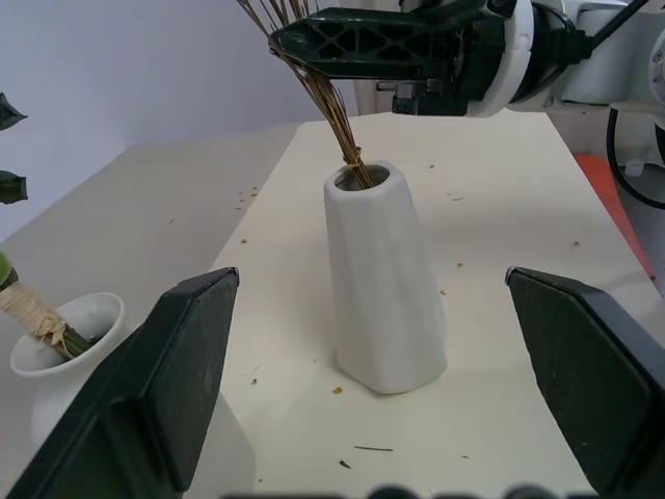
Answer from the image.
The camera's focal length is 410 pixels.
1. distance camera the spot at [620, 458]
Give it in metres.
0.064 m
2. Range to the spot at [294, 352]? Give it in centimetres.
31.8 cm
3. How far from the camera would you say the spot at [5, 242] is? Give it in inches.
22.8 in
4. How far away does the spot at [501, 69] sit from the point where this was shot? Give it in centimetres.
19.2 cm
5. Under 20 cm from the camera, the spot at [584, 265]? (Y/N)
N
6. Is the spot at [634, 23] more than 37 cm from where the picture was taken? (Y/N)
N
